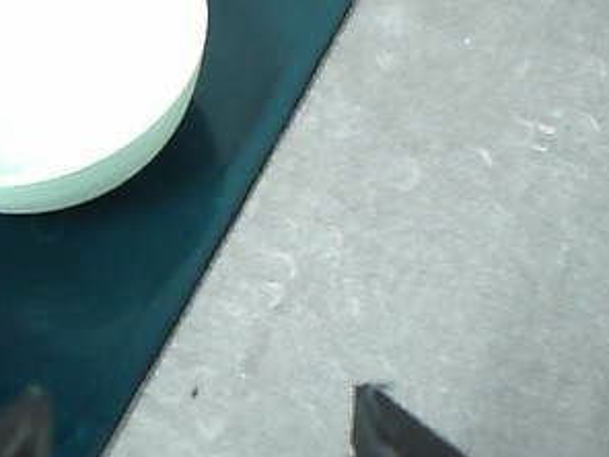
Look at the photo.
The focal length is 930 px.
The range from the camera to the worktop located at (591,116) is 14.9 inches.
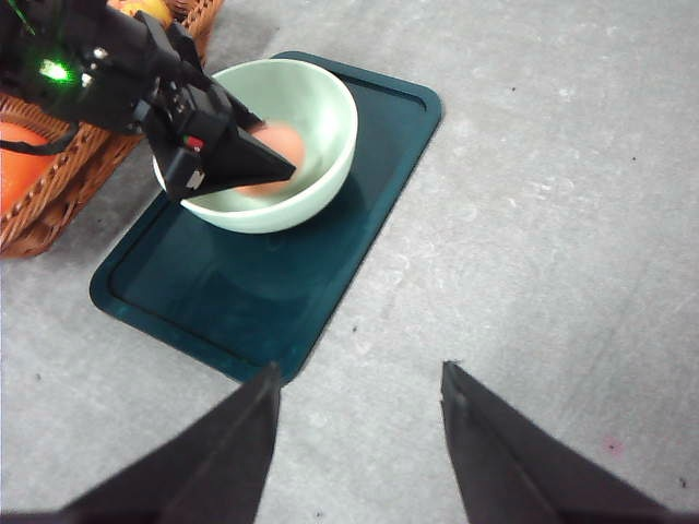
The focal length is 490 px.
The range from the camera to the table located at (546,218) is 13.5 inches.
